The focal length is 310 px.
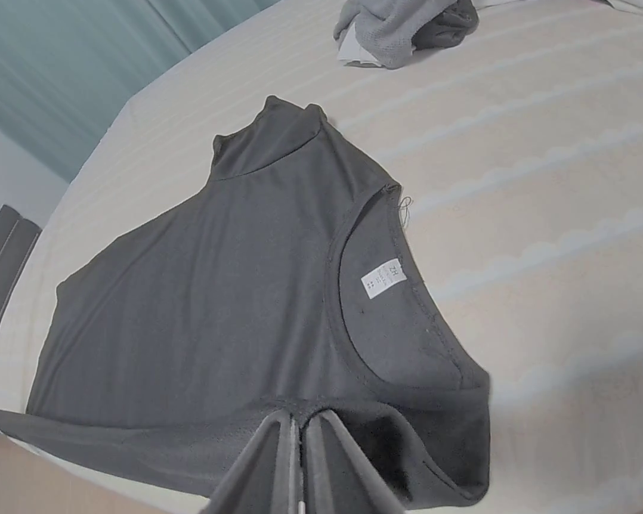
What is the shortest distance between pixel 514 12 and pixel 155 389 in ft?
2.209

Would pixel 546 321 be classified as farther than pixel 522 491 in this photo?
Yes

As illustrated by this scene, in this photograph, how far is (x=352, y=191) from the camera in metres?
0.276

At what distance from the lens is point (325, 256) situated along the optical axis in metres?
0.261

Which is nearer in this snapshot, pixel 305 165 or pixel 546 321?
pixel 546 321

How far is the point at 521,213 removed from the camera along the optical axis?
210 mm

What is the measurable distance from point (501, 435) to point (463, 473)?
32 mm

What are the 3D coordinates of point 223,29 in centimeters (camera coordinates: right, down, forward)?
(-48.7, -118.1, 132.1)

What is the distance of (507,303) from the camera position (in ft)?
0.607

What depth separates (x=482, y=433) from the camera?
14.7 centimetres

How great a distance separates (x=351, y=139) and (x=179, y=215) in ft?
0.817

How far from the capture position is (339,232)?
0.268 meters

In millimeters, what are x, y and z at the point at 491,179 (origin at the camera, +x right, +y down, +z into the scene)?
(141, -62, 235)

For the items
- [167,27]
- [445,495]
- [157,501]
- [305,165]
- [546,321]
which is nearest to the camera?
[445,495]

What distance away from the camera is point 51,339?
40.5 cm

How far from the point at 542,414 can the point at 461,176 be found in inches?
7.38

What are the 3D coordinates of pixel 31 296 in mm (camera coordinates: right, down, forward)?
(-711, 103, 568)

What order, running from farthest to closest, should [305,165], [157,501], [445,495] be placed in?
[305,165] > [157,501] > [445,495]

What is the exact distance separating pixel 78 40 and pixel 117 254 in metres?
1.863

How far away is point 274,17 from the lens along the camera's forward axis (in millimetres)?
879

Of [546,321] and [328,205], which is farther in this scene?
[328,205]

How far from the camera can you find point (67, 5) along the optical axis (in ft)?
3.433

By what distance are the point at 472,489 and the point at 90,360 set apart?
43.1 cm
